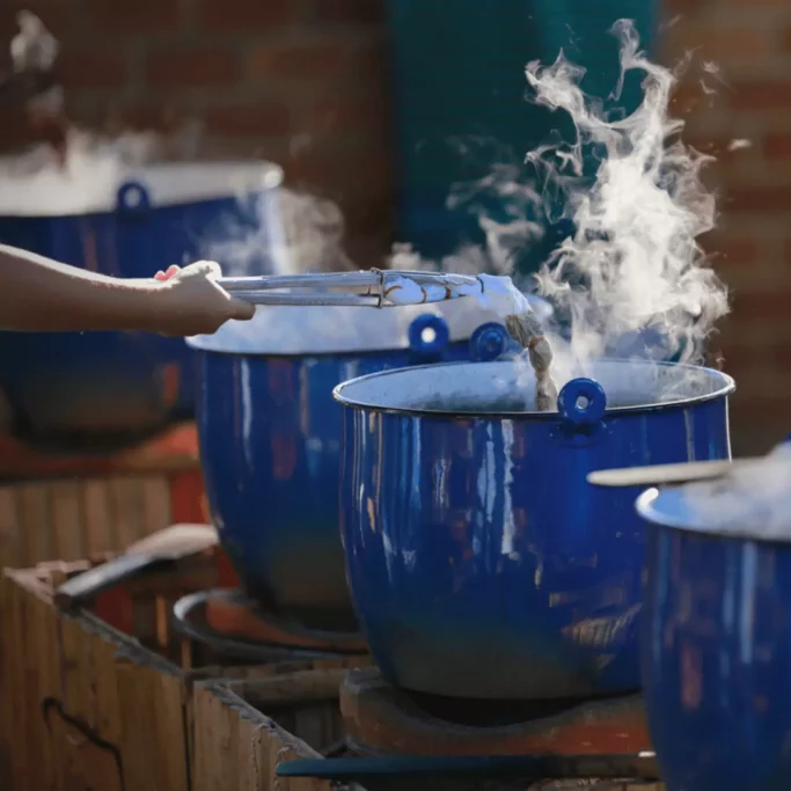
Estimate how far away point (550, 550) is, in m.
3.30
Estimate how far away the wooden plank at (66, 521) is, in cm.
457.5
